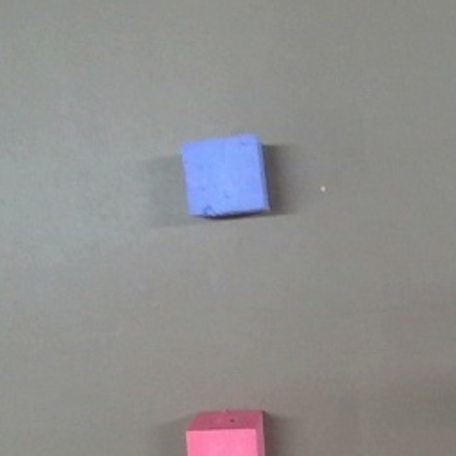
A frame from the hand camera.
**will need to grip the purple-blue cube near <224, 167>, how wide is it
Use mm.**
62 mm

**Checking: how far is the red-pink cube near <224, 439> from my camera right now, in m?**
0.587 m

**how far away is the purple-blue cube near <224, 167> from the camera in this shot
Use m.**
0.555 m

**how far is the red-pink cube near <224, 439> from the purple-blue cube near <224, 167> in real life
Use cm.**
22.5 cm

